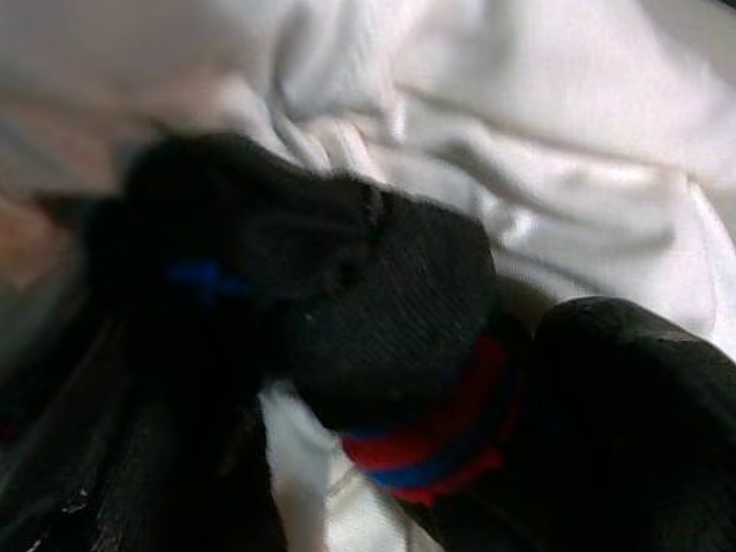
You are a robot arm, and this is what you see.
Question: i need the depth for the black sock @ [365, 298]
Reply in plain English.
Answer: It's 7.4 cm away.

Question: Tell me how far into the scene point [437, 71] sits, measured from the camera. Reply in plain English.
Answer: I'd say 8.8 cm.

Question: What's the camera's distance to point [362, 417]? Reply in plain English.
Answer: About 8.1 cm.

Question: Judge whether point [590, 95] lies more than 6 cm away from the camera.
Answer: yes

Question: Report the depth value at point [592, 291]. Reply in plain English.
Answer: Maybe 9.5 cm.

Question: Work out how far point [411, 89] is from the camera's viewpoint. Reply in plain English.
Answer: It's about 8.8 cm away.

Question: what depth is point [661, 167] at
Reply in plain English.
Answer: Estimated at 10.2 cm.

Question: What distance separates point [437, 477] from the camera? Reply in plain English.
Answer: Depth: 8.9 cm.

